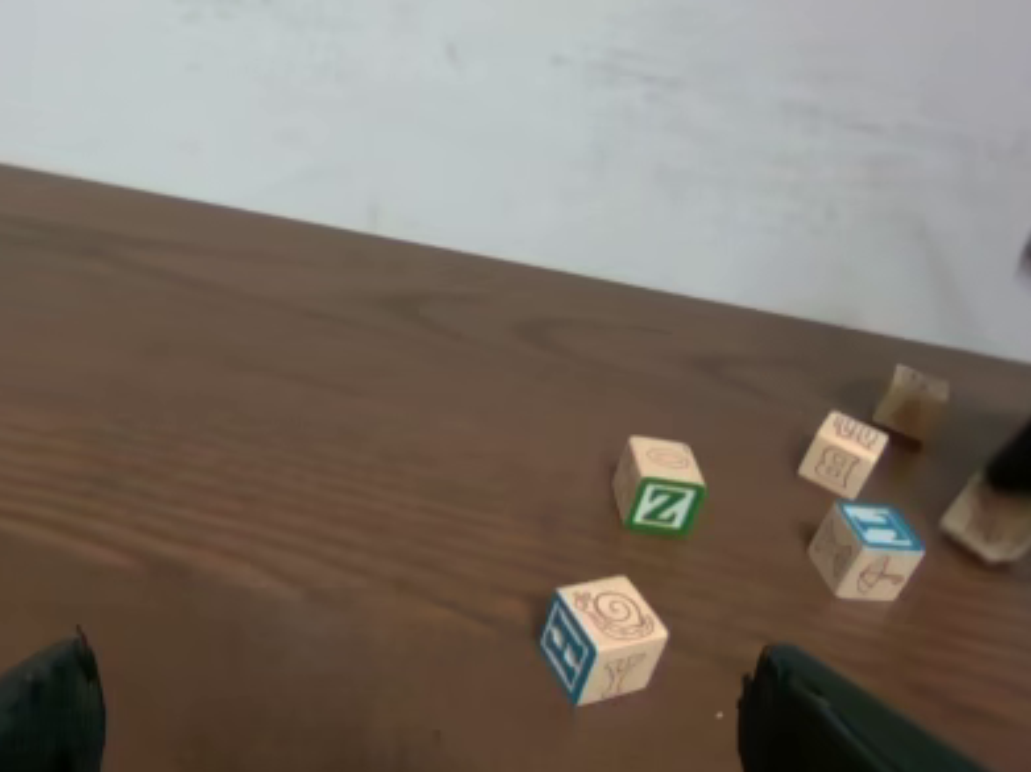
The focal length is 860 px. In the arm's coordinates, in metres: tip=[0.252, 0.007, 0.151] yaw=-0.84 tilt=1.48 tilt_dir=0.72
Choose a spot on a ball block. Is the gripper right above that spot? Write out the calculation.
Ball block: pixel (845, 451)
Spot straight below the gripper: below the image
Offset right in the image ≈ 0.235 m
Offset up in the image ≈ 0.281 m
Image right, in the arm's axes = (cos(yaw), sin(yaw)) = (cos(-0.84), sin(-0.84)) = (0.667, -0.745)
Image up, in the arm's axes = (-sin(yaw), cos(yaw)) = (0.745, 0.667)
Move = offset right · image right + offset up · image up = 0.235 · (0.667, -0.745) + 0.281 · (0.745, 0.667) = (0.366, 0.012) m
New position = tip + move = (0.252, 0.007) + (0.366, 0.012) = (0.618, 0.019) m
Length of the move = √(0.366² + 0.012²) = 0.366 m
Lined up (within 0.02 m)? 0.366 ≥ 0.02, so no
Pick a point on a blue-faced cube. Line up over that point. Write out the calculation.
Blue-faced cube: pixel (868, 549)
Spot straight below the gripper: below the image
Offset right in the image ≈ 0.209 m
Offset up in the image ≈ 0.201 m
Image right, in the arm's axes = (cos(yaw), sin(yaw)) = (cos(-0.84), sin(-0.84)) = (0.667, -0.745)
Image up, in the arm's axes = (-sin(yaw), cos(yaw)) = (0.745, 0.667)
Move = offset right · image right + offset up · image up = 0.209 · (0.667, -0.745) + 0.201 · (0.745, 0.667) = (0.289, -0.022) m
New position = tip + move = (0.252, 0.007) + (0.289, -0.022) = (0.541, -0.015) m
Length of the move = √(0.289² + (-0.022)²) = 0.290 m
Lined up before the move (within 0.02 m)? 0.290 ≥ 0.02, so no
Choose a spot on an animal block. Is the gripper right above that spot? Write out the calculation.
Animal block: pixel (995, 523)
Spot straight below the gripper: below the image
Offset right in the image ≈ 0.292 m
Offset up in the image ≈ 0.239 m
Image right, in the arm's axes = (cos(yaw), sin(yaw)) = (cos(-0.84), sin(-0.84)) = (0.667, -0.745)
Image up, in the arm's axes = (-sin(yaw), cos(yaw)) = (0.745, 0.667)
Move = offset right · image right + offset up · image up = 0.292 · (0.667, -0.745) + 0.239 · (0.745, 0.667) = (0.373, -0.058) m
New position = tip + move = (0.252, 0.007) + (0.373, -0.058) = (0.625, -0.051) m
Length of the move = √(0.373² + (-0.058)²) = 0.377 m
Lined up (within 0.02 m)? 0.377 ≥ 0.02, so no
